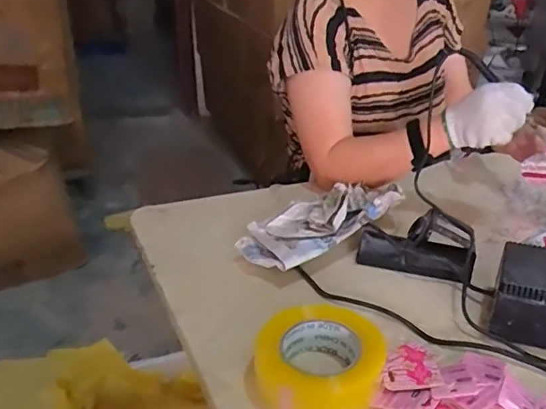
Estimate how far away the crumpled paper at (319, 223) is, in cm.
75.6
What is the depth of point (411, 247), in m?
0.685
